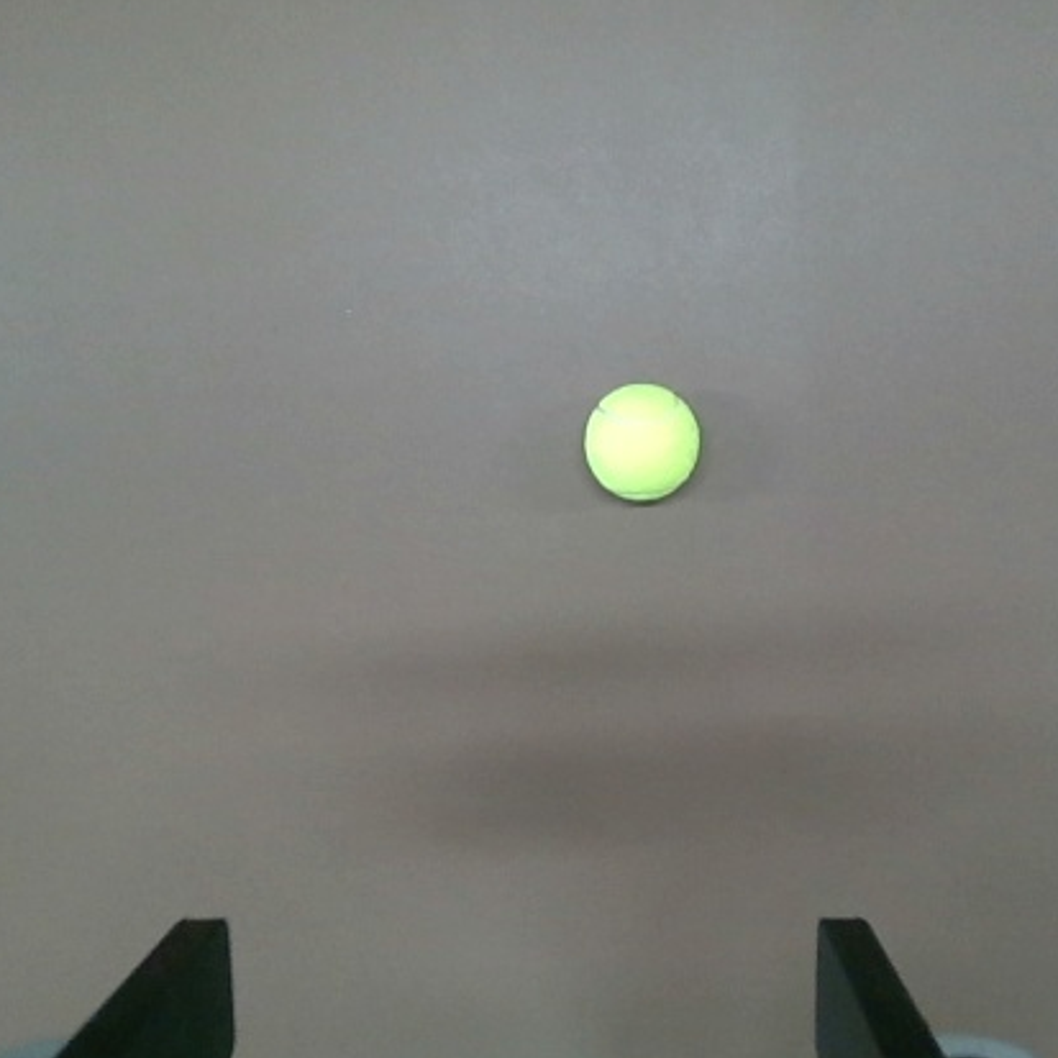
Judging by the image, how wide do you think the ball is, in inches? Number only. 2.6
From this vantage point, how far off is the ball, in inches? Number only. 22.0
